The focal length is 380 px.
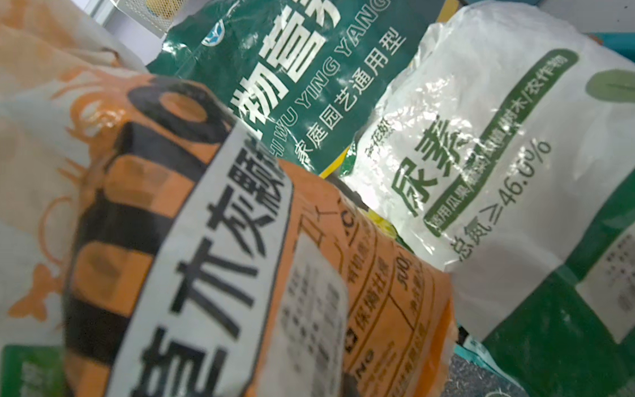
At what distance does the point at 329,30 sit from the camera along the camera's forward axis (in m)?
0.231

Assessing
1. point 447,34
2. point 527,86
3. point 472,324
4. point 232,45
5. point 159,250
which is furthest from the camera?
point 232,45

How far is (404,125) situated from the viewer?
0.676 feet

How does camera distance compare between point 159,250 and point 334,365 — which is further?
point 334,365

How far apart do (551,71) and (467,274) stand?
8.6 centimetres

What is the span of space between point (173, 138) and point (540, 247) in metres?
0.144

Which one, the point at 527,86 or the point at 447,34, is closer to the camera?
the point at 527,86

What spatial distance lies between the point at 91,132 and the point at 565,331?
163mm

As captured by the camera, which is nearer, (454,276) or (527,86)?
(527,86)

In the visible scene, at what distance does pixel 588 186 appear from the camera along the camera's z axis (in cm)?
13.5

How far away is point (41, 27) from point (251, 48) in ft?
0.561

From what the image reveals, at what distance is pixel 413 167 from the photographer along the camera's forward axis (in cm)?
19.6

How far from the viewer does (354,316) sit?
10.2 cm

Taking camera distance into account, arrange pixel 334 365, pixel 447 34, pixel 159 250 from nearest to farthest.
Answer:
1. pixel 159 250
2. pixel 334 365
3. pixel 447 34

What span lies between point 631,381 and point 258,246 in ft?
0.409

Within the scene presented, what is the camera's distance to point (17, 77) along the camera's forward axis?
71 millimetres

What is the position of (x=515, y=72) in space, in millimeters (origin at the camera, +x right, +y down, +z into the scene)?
(81, -49, 159)

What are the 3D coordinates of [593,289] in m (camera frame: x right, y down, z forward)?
(0.094, 0.029, 0.137)

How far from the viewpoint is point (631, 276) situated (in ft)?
0.408

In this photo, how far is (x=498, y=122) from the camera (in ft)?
0.532

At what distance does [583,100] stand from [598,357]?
0.081 metres

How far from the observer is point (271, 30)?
0.771 feet

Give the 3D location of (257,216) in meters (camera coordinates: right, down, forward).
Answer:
(-0.013, 0.003, 0.083)
